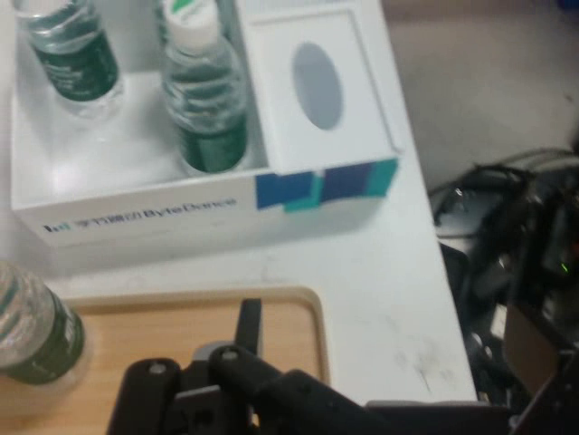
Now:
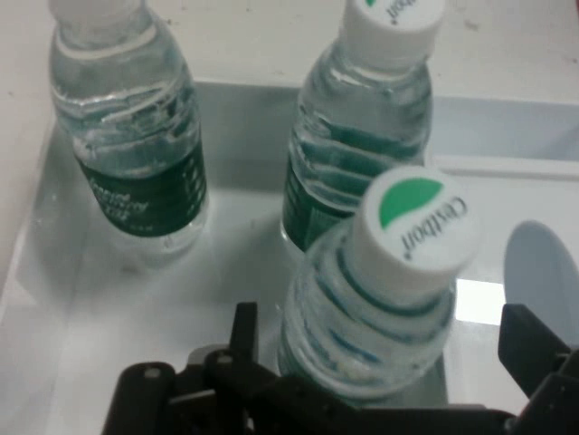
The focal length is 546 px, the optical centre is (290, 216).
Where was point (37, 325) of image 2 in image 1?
[33, 155]
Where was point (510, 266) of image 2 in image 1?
[296, 68]
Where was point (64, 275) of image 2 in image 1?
[42, 133]
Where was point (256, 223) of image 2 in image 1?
[158, 90]
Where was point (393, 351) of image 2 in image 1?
[207, 88]
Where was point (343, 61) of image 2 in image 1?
out of view
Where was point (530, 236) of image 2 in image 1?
[307, 51]
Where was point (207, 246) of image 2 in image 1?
[129, 109]
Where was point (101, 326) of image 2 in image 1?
[73, 163]
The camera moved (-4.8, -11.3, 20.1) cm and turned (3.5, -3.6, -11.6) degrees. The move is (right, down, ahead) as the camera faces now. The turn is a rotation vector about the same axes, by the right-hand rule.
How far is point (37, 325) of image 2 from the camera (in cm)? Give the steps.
Match in image 1: (33, 155)
Lens distortion: small
With the camera's turn undone = (33, 155) rotated by (-3.5, 3.6, 11.6) degrees = (89, 144)
Shift in y = 144 - 325 = -181 px
Pixels from centre = 144 - 216 = -72 px
Depth = (focal length · move down - pixels from centre · move ahead) / shift = (546 · (-11.3) - (-72) · 20.1) / (-181) = (-6169.8 - (-1447.2)) / (-181) = -4722.6 / (-181) = 26.1 cm
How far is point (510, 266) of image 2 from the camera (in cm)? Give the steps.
Match in image 1: (296, 68)
Lens distortion: small
With the camera's turn undone = (296, 68) rotated by (-3.5, 3.6, 11.6) degrees = (356, 110)
Shift in y = 110 - 266 = -156 px
Pixels from centre = 110 - 216 = -106 px
Depth = (focal length · move down - pixels from centre · move ahead) / shift = (546 · (-11.3) - (-106) · 20.1) / (-156) = (-6169.8 - (-2130.6)) / (-156) = -4039.2 / (-156) = 25.9 cm
